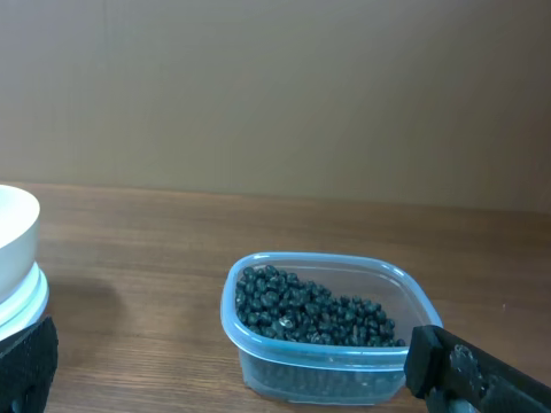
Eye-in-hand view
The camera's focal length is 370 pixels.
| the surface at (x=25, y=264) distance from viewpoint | 11.7in |
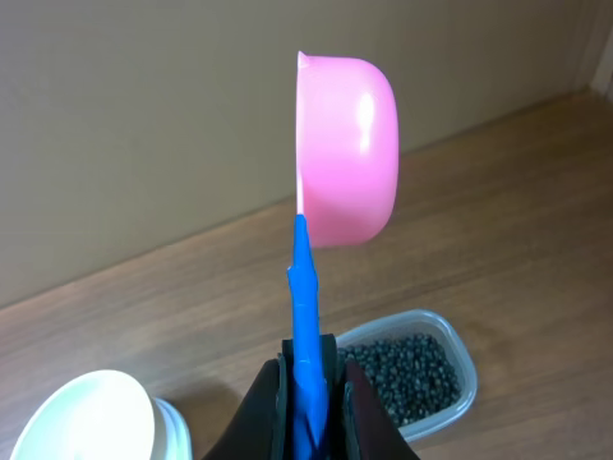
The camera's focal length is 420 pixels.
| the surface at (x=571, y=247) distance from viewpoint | 20.6in |
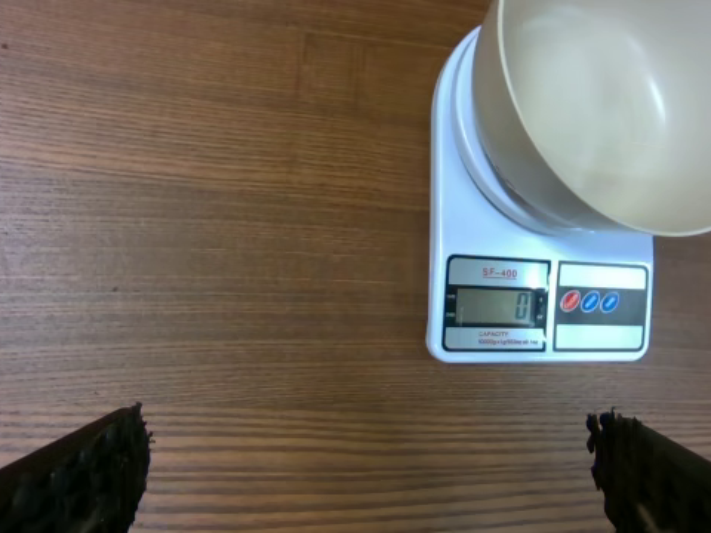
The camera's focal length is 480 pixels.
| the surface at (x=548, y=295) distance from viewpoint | 11.2in |
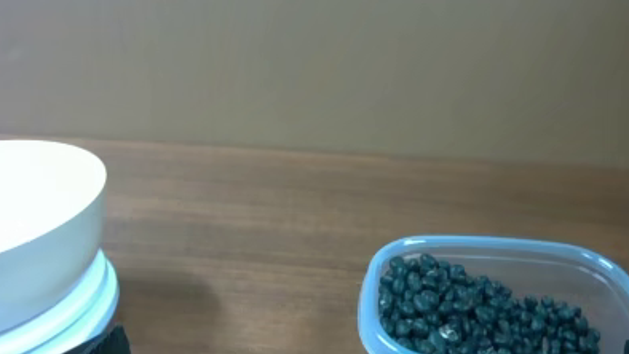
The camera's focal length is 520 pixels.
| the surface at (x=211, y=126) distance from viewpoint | 25.9in |
